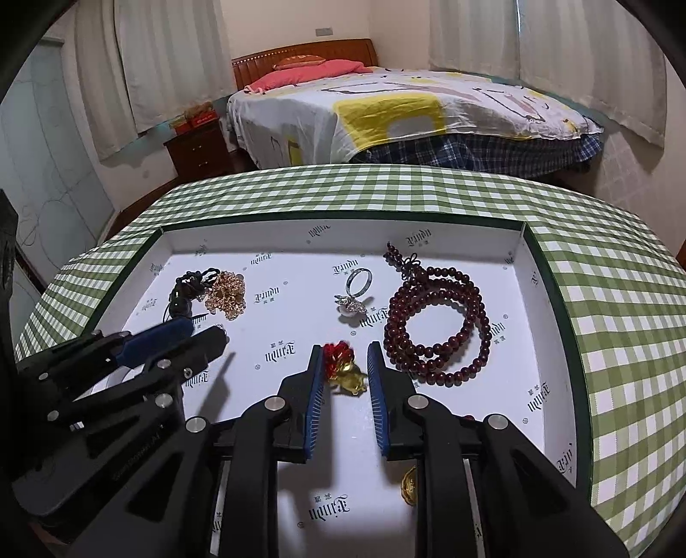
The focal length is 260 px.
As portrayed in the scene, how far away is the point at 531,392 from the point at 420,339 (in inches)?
2.83

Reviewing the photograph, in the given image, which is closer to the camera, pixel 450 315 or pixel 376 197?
pixel 450 315

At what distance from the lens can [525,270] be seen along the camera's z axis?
0.147 m

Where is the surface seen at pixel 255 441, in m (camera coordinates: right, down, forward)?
(-0.025, 0.042, 0.060)

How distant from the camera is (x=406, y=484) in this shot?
90mm

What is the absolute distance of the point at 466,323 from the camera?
0.437ft

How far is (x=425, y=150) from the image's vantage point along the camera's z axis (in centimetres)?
43.5

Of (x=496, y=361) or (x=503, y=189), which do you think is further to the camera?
(x=503, y=189)

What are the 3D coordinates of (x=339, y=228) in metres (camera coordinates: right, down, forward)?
(-0.005, -0.043, 0.185)

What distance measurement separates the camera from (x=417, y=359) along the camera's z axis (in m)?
0.128

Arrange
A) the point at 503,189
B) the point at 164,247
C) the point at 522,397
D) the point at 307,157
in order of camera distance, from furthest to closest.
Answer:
the point at 307,157 → the point at 503,189 → the point at 164,247 → the point at 522,397

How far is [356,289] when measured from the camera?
0.564 feet

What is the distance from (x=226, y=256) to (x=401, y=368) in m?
0.176

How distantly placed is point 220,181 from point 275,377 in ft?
1.362

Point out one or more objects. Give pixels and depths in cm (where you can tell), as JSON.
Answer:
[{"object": "silver flower ring", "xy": [355, 295]}, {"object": "red-knotted gold charm", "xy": [345, 371], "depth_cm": 12.4}, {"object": "bed", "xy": [407, 112], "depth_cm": 37.7}]

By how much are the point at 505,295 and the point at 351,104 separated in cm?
37.1

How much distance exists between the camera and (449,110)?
39.6 centimetres

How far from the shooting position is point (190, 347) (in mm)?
111
